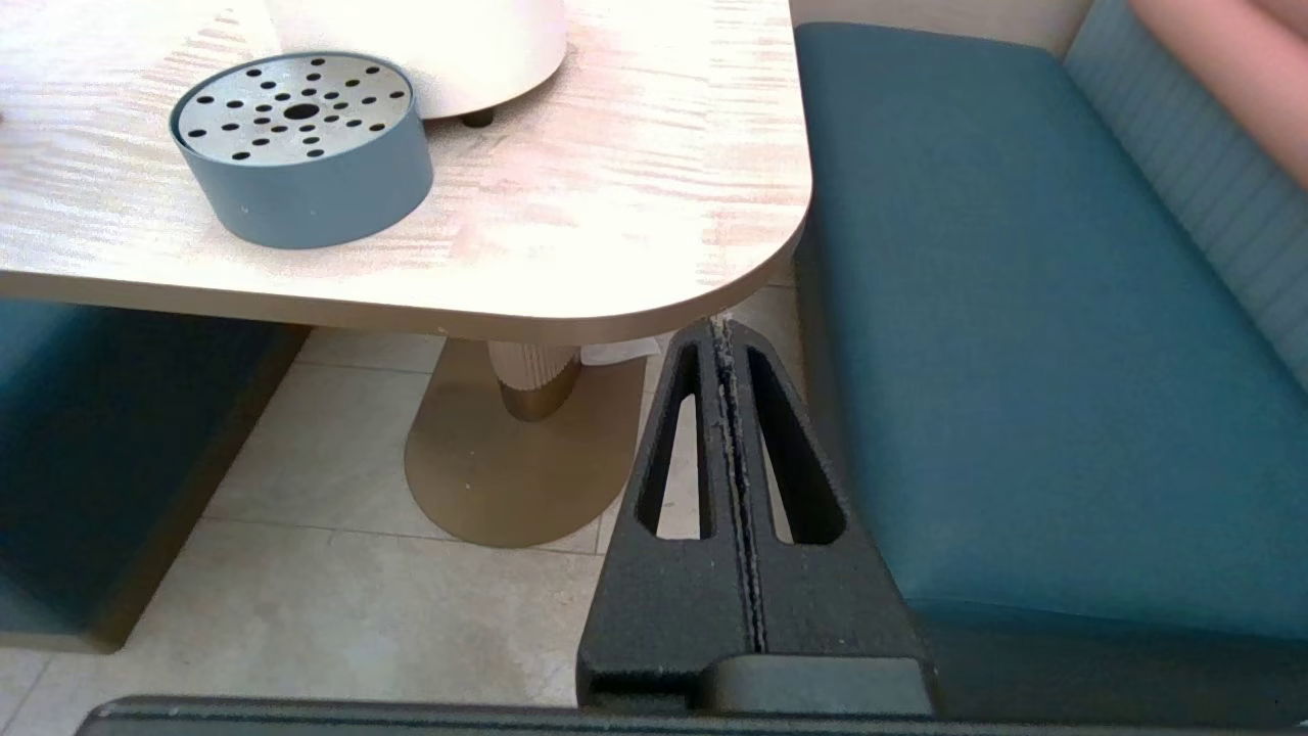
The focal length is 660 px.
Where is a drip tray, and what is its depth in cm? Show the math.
Position in the image: (304, 144)
Edges: (194, 175), (422, 123)
Span in pixels = sqrt((422 - 194)^2 + (175 - 123)^2) = 234 px
Physical span ≈ 11.3 cm
Depth = focal length * physical span / span in pixels = 660 * 11.3 / 234 = 31.9 cm
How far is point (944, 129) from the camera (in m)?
1.033
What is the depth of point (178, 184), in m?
0.387
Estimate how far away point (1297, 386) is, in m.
0.719
